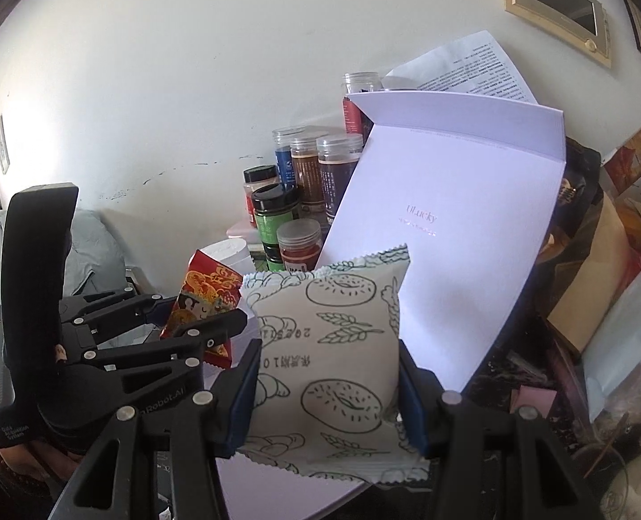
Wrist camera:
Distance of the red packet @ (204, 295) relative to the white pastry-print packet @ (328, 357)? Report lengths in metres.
0.113 m

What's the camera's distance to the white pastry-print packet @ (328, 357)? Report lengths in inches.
3.7 in

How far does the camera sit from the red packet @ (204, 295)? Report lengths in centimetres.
17.1 cm

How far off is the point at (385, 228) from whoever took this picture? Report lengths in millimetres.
272 mm

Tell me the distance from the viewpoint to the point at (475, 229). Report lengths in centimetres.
19.9 cm

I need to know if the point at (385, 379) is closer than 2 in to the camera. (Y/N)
N

